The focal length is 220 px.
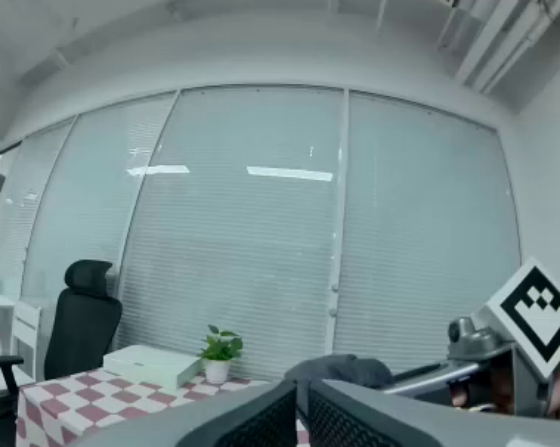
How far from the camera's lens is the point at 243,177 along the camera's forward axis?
3.847 ft

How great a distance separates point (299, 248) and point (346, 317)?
0.377 metres

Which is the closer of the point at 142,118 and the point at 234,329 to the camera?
the point at 234,329

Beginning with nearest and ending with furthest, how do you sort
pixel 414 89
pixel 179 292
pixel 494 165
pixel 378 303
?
pixel 378 303, pixel 179 292, pixel 494 165, pixel 414 89

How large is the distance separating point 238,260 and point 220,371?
48.9cm

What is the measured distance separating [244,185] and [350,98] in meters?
0.864

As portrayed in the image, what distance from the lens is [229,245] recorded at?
1050 mm

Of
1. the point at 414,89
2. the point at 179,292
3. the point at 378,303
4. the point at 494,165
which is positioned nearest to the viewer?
the point at 378,303

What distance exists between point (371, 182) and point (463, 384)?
1.103m

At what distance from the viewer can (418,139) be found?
1179 mm

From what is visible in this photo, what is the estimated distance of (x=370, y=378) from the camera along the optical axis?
12.7 centimetres

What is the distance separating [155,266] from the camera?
1.057 meters

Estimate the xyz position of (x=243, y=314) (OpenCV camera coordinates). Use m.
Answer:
(-0.171, 0.400, 0.928)

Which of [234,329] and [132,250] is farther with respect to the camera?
[132,250]

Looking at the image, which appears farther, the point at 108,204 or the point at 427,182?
the point at 108,204

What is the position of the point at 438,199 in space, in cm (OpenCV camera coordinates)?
(82.2, -15.9, 103.1)

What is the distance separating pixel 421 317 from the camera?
824 millimetres

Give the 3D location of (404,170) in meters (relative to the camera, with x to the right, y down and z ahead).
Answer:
(0.650, -0.308, 1.106)

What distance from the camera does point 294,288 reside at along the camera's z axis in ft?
3.102

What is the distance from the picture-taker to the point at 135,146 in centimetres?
135.5

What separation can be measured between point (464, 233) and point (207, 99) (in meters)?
1.730

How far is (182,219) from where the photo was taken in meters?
1.129

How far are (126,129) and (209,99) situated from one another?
623 millimetres
